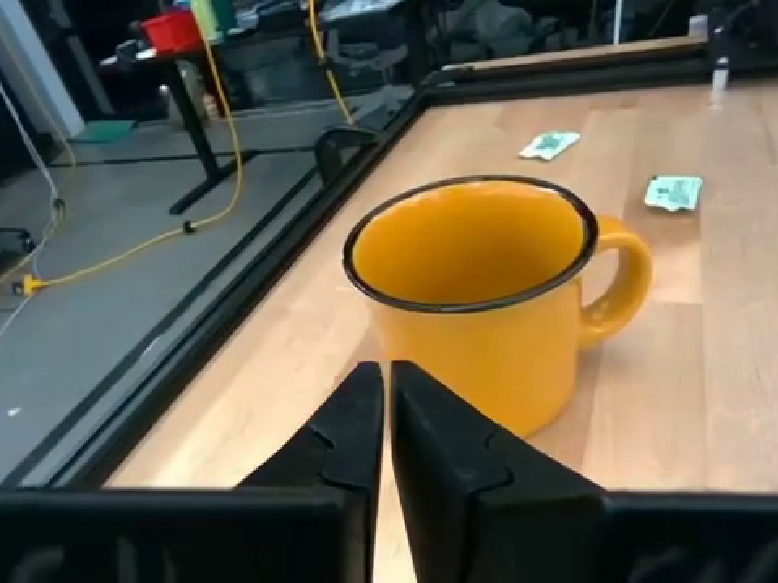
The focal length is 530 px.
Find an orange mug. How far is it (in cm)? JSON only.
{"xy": [469, 253], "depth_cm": 29.1}
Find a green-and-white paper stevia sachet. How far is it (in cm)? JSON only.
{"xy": [675, 191], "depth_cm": 39.1}
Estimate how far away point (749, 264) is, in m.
0.316
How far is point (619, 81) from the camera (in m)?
0.581
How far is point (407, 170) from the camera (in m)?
0.542
